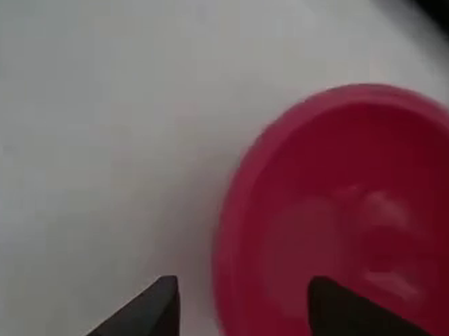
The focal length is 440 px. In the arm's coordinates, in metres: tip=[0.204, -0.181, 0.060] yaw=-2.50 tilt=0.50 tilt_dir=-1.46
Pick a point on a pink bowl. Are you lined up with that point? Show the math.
Pink bowl: pixel (374, 248)
Where the gripper would land: (210, 283)
Gap right in the image: about 0.081 m
Gap up in the image: about 0.011 m
Image right, in the arm's axes = (cos(yaw), sin(yaw)) = (cos(-2.50), sin(-2.50)) = (-0.801, -0.598)
Image up, in the arm's axes = (-sin(yaw), cos(yaw)) = (0.598, -0.801)
Move = gap right * image right + gap up * image up = 0.081 * (-0.801, -0.598) + 0.011 * (0.598, -0.801) = (-0.058, -0.057) m
New position = tip + move = (0.204, -0.181) + (-0.058, -0.057) = (0.146, -0.238) m
Distance to move = sqrt((-0.058)^2 + (-0.057)^2) = 0.081 m
Lined up (within 0.02 m)? 0.081 >= 0.02, so no
